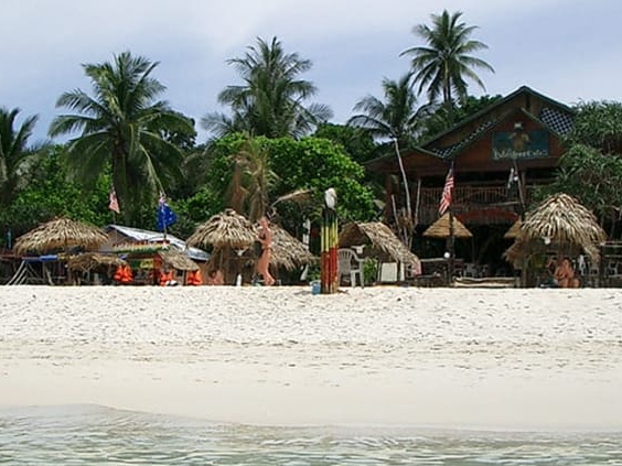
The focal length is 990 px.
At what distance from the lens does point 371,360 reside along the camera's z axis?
42.6ft

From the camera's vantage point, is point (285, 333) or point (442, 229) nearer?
point (285, 333)

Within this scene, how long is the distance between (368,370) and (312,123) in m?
31.4

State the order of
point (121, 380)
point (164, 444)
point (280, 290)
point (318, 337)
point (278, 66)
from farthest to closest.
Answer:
point (278, 66) > point (280, 290) > point (318, 337) > point (121, 380) > point (164, 444)

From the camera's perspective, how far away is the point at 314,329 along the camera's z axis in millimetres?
15747

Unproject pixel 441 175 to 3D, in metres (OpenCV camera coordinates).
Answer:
(4.67, -2.05, 35.81)

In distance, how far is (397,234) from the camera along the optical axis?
3364 centimetres

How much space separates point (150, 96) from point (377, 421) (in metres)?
30.1

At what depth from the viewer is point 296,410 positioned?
9.87 m

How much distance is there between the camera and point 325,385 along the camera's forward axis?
36.7ft

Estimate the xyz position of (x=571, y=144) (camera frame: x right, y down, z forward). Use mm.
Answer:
(8021, -2718, 31072)

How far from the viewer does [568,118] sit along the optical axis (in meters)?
35.6

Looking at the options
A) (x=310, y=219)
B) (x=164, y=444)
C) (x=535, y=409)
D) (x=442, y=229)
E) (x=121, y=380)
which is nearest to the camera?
(x=164, y=444)

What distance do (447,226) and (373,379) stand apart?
17.9 m

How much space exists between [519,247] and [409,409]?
1453cm

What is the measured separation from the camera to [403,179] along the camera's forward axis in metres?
35.6

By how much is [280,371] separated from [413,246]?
24.1 metres

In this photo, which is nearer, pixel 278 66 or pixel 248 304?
pixel 248 304

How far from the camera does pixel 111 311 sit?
17571mm

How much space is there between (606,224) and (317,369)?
72.4ft

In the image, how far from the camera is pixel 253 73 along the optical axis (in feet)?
139

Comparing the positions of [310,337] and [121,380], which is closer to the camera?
[121,380]

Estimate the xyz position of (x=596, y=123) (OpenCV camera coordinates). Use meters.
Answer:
(8.79, -3.37, 31.22)
